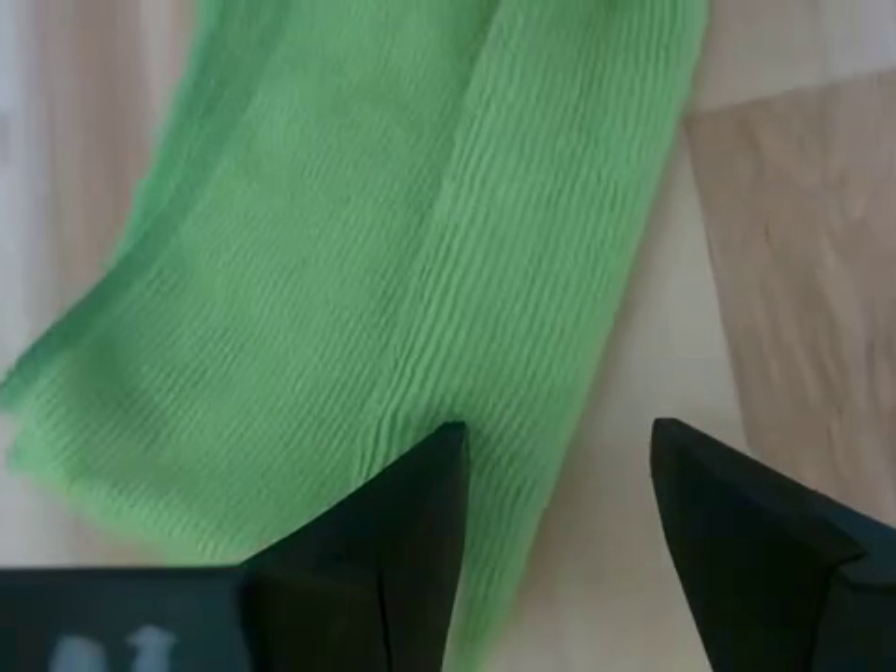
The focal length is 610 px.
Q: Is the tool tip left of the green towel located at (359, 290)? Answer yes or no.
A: no
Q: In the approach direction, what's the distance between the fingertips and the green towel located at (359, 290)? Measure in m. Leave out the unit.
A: 0.033
